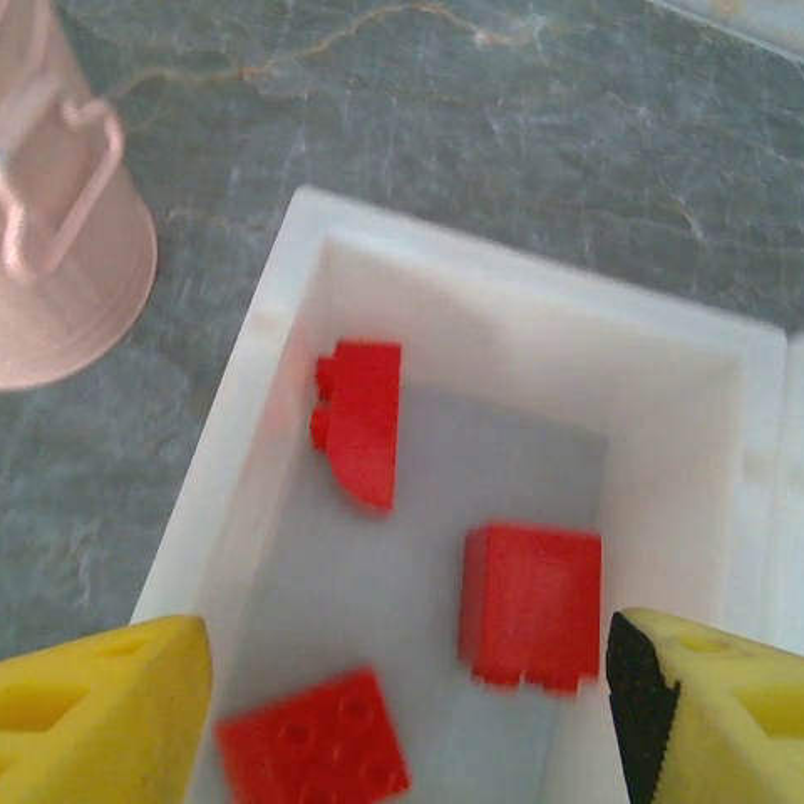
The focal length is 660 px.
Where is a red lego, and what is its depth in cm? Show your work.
Position in the image: (530, 578)
Opposite edges: (527, 680), (536, 526)
Apparent size = √((536 - 527)² + (680 - 526)²) = 154 px
Real size ≈ 3.9 cm
Distance from the camera = focal length · real size / apparent size = 660 · 3.9 / 154 = 16.7 cm
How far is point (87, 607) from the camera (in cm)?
19.4
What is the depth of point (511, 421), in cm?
21.9
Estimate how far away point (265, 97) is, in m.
0.251
